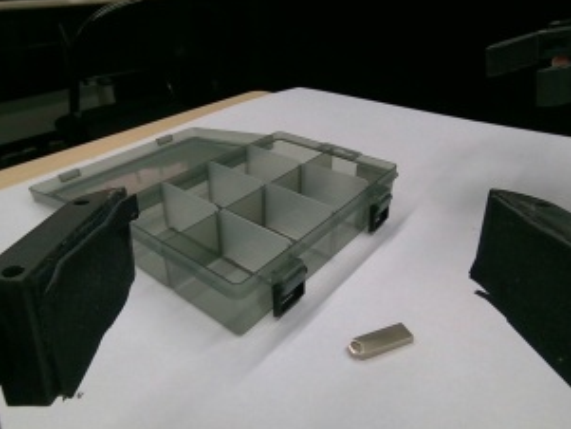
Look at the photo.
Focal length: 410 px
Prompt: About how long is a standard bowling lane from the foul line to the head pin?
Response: About 18.3 metres (60 feet)

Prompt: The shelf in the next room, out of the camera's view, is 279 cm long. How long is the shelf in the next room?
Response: 279 cm

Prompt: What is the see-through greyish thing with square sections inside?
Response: A plastic compartment box

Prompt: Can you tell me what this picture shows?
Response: A black two-fingered gripper is over a white-covered table holding an open, see-through divided box and a small shiny metal item.

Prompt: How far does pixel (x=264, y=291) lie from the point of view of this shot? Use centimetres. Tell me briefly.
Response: Somewhere near 24 cm.

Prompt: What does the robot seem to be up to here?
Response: It seems to be getting ready to pick up the small metal item, perhaps to put it in the open box.

